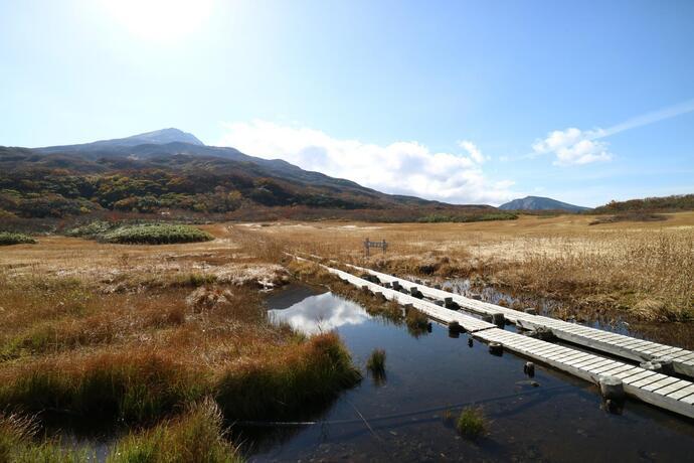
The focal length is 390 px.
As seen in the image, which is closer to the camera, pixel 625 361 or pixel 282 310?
pixel 625 361

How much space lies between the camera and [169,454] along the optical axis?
17.9 feet

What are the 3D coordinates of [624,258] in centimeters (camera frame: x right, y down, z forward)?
(1417, 136, 1981)

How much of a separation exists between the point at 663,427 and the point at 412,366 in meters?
5.13

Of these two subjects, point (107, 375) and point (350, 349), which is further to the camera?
point (350, 349)

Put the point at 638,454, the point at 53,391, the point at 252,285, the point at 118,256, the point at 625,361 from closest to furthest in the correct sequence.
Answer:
the point at 638,454 → the point at 53,391 → the point at 625,361 → the point at 252,285 → the point at 118,256

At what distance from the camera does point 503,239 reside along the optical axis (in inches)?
1467

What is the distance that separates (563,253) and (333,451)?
21.9 meters

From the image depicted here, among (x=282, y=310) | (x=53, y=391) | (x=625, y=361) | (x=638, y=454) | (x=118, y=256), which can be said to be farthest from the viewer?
(x=118, y=256)

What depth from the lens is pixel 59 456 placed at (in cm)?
553

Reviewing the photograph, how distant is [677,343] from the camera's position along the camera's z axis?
10.7 metres

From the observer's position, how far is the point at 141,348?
9414 mm

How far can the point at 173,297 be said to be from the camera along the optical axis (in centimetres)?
1709

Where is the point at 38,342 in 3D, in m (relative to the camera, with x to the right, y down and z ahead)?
(-8.22, 2.96, 10.33)

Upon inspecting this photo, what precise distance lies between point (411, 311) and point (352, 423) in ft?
24.5

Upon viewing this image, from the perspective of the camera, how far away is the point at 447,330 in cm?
1324

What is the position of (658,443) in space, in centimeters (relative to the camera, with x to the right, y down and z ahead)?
(530, 361, 660)

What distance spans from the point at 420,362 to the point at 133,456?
7.15m

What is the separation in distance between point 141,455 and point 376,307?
1148 centimetres

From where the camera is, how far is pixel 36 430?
716cm

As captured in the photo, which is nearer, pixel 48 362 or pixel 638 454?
pixel 638 454

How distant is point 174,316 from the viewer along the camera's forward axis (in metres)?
13.1

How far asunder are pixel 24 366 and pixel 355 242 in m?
34.7
